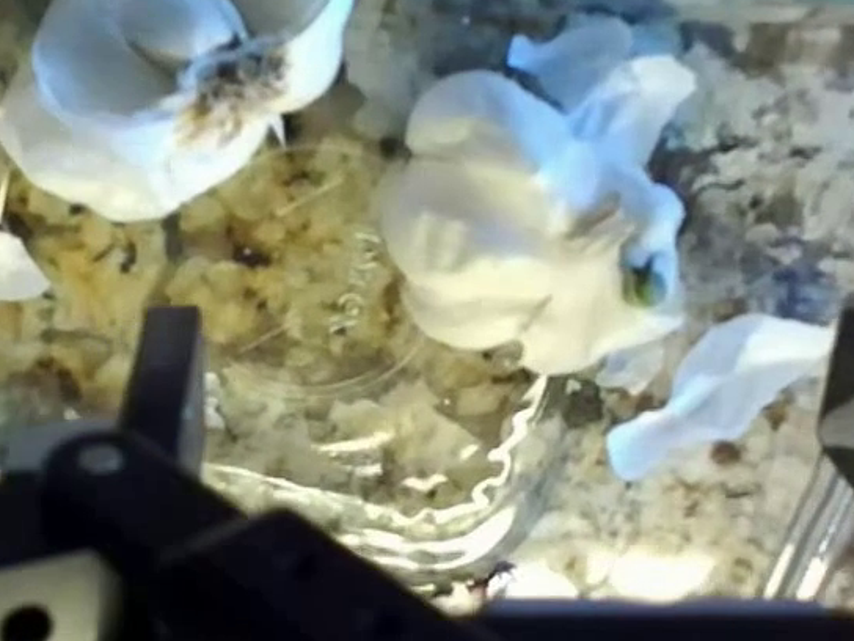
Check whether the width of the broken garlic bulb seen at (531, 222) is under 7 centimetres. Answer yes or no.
Yes
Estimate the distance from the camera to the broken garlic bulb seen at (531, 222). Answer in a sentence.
The distance from the camera to the broken garlic bulb seen at (531, 222) is 17.8 centimetres.
